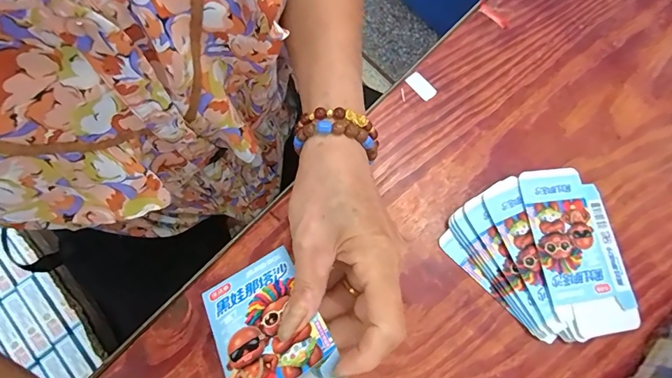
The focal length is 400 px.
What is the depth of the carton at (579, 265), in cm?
36.6
